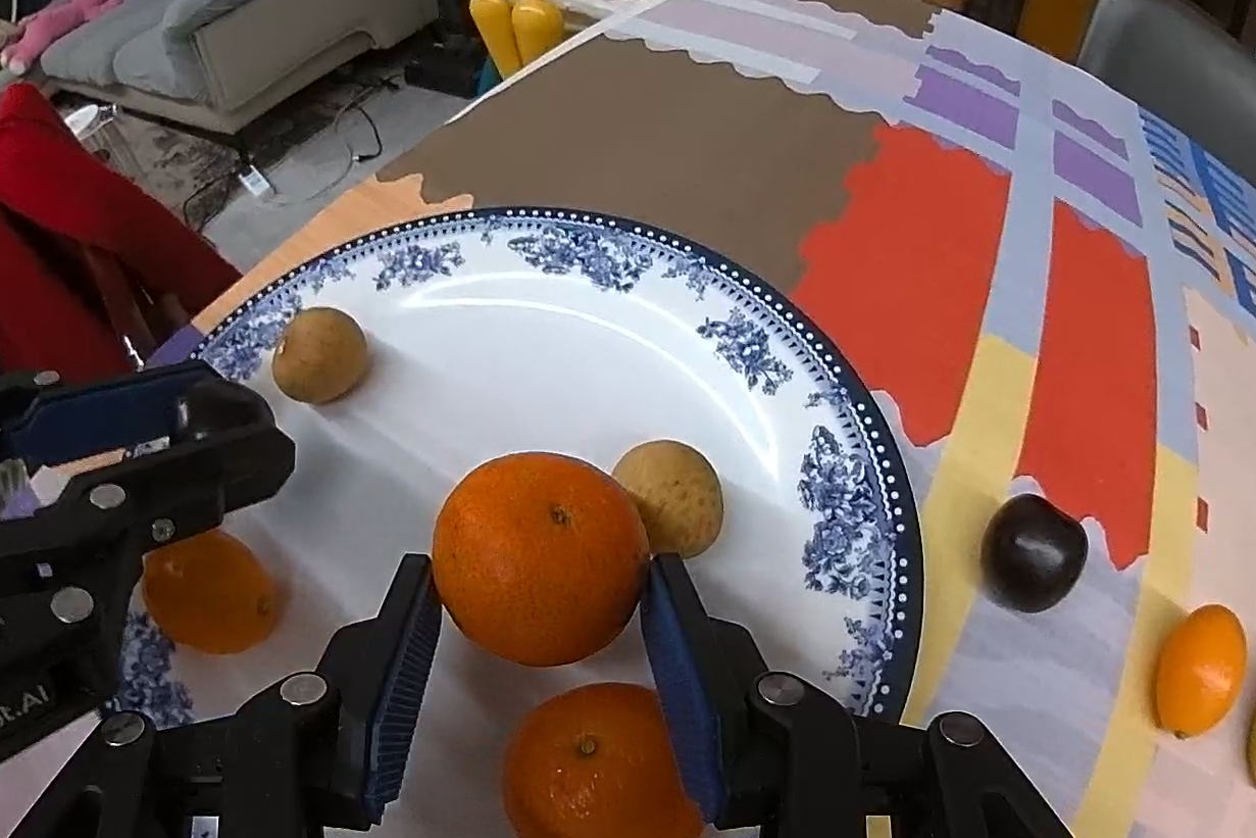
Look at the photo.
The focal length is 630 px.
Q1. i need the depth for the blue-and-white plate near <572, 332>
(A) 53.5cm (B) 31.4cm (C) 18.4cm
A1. (C) 18.4cm

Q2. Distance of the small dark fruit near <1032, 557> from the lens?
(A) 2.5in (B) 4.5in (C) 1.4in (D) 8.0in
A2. (B) 4.5in

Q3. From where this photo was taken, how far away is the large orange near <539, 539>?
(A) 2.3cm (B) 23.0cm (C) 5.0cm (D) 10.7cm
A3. (D) 10.7cm

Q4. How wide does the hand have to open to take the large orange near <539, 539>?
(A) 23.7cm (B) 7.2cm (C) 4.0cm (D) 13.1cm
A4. (C) 4.0cm

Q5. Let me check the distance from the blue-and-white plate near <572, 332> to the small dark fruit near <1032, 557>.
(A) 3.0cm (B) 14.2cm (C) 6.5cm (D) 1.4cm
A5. (B) 14.2cm

